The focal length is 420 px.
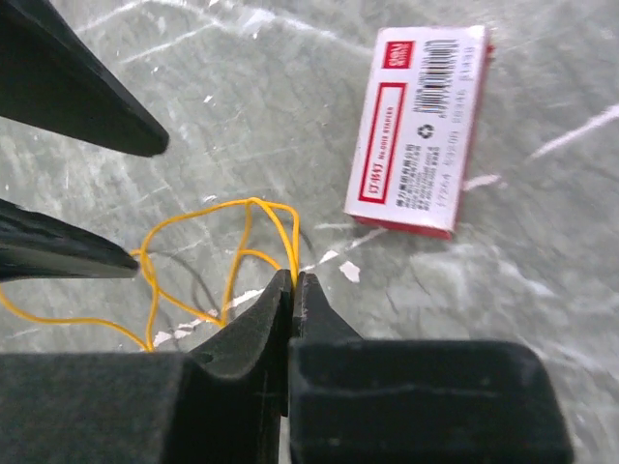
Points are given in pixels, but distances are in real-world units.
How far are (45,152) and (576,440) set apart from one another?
28.2 centimetres

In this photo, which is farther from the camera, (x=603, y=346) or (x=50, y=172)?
(x=50, y=172)

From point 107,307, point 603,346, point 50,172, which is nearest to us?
point 603,346

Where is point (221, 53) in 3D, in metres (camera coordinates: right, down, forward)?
(-0.041, -0.084, 0.196)

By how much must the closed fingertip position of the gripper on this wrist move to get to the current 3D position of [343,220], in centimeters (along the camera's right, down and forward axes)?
(1.8, -2.2, 1.7)

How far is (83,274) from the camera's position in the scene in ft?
0.383

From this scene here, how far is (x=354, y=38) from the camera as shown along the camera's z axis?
17.1cm

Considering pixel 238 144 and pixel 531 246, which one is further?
pixel 238 144

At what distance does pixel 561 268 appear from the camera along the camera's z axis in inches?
5.37

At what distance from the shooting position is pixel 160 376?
0.033 m

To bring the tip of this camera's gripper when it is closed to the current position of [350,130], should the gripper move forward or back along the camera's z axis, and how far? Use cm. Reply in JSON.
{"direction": "forward", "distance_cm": 1.9}

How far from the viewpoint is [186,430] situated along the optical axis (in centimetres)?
3.6

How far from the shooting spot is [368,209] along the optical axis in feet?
0.480

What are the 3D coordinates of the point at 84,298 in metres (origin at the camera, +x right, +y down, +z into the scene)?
(-0.117, 0.034, 0.218)

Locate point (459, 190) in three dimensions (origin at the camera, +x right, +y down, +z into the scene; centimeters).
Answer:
(4.9, -1.3, 13.6)

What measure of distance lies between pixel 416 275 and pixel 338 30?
0.106 meters

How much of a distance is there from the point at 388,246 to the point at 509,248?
1.65 inches

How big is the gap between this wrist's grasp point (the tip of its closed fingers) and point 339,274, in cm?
2.3

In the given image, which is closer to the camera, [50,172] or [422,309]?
[422,309]

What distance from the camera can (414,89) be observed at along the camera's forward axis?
5.62 inches

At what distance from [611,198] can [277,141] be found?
0.408 feet

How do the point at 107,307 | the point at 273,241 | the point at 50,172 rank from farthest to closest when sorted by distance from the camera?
the point at 50,172, the point at 107,307, the point at 273,241

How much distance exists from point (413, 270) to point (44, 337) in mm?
202

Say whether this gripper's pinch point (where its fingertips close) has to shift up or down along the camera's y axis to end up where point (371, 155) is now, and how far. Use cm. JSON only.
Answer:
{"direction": "up", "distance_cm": 4.5}

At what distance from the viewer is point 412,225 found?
14.2 cm

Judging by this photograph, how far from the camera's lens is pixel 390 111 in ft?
0.478
